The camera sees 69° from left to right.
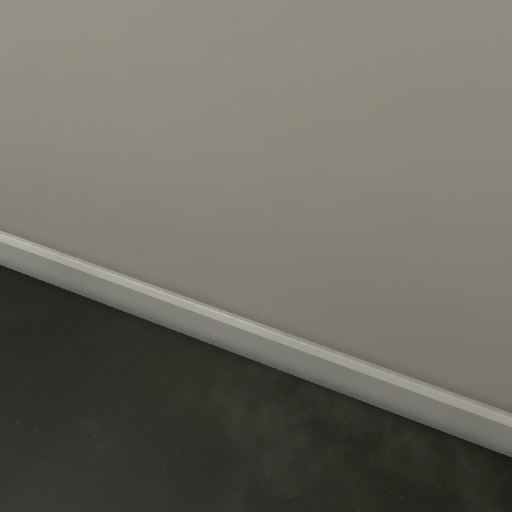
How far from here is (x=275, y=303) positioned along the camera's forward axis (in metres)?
0.559

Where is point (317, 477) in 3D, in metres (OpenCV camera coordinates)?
(0.092, 0.330, 0.550)

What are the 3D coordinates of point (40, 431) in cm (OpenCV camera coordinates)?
(-32.7, 26.6, 55.8)

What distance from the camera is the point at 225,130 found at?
1.274ft

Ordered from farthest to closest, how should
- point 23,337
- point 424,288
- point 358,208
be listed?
point 23,337 → point 424,288 → point 358,208

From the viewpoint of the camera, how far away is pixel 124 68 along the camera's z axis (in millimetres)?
380

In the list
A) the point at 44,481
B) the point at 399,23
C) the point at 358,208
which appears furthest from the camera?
the point at 44,481

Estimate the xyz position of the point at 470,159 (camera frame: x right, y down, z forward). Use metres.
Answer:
(0.189, -0.085, 0.324)

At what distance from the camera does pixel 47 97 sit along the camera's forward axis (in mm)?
441

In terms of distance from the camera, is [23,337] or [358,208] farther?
[23,337]

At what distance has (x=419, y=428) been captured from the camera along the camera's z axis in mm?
614

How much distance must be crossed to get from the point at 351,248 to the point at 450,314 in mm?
151

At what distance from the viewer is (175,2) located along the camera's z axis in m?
0.320

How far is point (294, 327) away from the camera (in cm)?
58.4

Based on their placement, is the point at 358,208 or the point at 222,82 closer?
the point at 222,82

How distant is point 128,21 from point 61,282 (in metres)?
0.537

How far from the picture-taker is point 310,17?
0.293 m

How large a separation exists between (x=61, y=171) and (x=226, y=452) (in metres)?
0.480

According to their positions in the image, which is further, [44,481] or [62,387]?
[62,387]

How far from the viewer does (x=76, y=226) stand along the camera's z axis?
60.3 centimetres

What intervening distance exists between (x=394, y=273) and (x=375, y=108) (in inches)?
7.87

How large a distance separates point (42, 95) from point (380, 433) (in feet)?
2.247

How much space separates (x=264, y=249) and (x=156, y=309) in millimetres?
283
